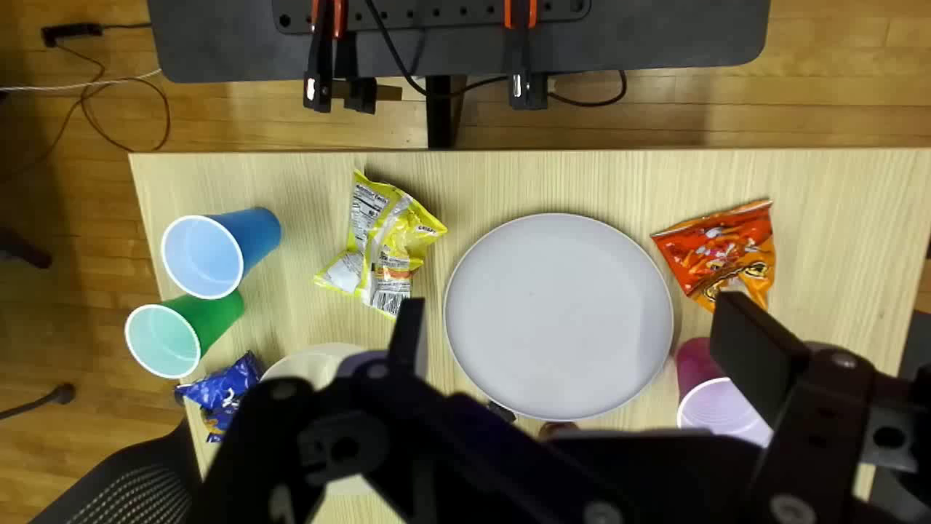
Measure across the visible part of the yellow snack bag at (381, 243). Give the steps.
Actual size ≈ 13.0 cm
Endpoints: (358, 297), (404, 192)
Size in pixels = √((404 - 358)² + (297 - 192)²) = 115 px
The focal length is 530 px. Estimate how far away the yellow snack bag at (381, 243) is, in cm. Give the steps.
Depth = focal length · actual size / size in pixels = 530 · 13.0 / 115 = 59.9 cm
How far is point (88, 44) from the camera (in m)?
1.414
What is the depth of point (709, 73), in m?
1.173
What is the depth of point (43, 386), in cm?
187.3
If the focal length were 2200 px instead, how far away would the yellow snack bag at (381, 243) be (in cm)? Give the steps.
Depth = focal length · actual size / size in pixels = 2200 · 13.0 / 115 = 248.7 cm
